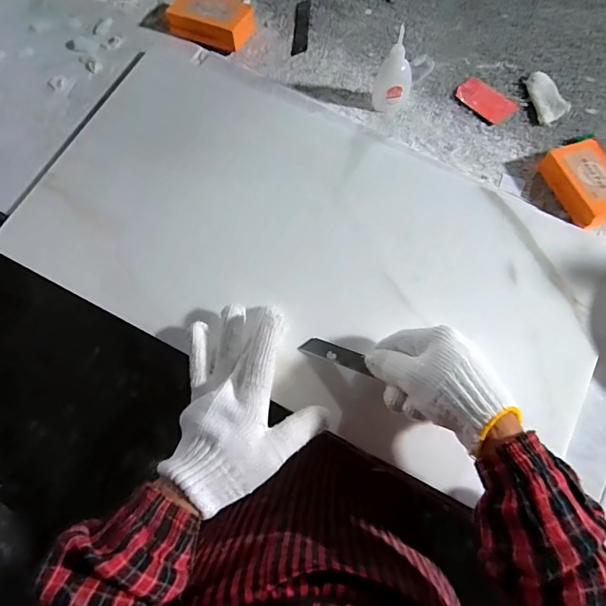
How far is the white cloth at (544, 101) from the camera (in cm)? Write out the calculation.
Endpoints: (527, 76), (559, 119)
Actual span: about 6.6 cm
Span in the image = sqrt((559 - 527)^2 + (119 - 76)^2) = 54 px
Focal length: about 420 px
Distance = focal length * actual span / span in the image = 420 * 6.6 / 54 = 51.3 cm
